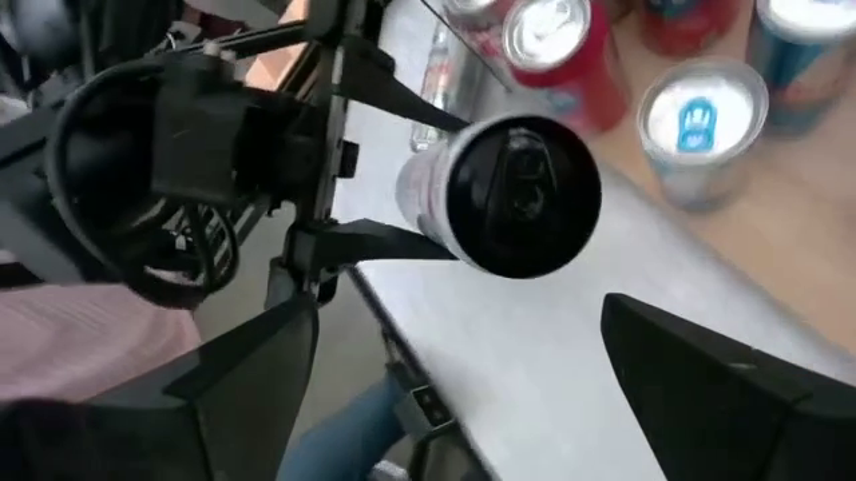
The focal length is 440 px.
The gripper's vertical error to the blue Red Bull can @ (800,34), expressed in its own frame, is 74 mm up.
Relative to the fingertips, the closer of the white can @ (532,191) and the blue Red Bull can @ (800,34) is the white can.
